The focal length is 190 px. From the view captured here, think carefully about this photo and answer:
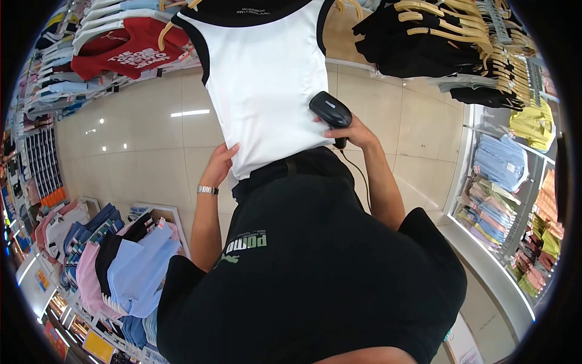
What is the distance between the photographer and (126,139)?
1174 mm

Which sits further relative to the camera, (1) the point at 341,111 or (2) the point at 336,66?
(2) the point at 336,66

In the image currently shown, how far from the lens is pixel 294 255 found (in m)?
0.320

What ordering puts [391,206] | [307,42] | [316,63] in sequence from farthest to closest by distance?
[391,206], [316,63], [307,42]

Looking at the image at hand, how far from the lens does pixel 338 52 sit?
3.291 feet

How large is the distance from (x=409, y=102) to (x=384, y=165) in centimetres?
122.1

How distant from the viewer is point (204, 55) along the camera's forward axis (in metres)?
0.285

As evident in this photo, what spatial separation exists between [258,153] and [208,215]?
204 millimetres

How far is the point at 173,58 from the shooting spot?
1.753 ft

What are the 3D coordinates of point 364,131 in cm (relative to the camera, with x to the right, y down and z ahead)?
(18.9, -11.7, 40.4)

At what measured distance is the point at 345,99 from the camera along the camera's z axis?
1.199m

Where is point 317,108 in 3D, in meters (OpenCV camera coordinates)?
(0.074, -0.161, 0.391)

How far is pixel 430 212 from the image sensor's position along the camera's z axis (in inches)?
56.15

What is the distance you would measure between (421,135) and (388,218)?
1.356m

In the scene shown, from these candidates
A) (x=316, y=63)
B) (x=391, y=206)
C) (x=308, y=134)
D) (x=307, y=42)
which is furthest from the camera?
(x=308, y=134)

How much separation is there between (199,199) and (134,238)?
929 mm

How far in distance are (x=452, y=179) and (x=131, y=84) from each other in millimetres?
3061

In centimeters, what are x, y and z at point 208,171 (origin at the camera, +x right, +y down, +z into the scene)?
(-19.3, -2.3, 44.5)

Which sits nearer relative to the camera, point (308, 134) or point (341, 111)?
point (341, 111)

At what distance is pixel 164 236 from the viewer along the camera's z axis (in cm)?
107.9

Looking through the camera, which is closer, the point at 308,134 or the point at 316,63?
the point at 316,63

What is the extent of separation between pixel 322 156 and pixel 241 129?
0.849ft

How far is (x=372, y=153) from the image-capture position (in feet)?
1.376
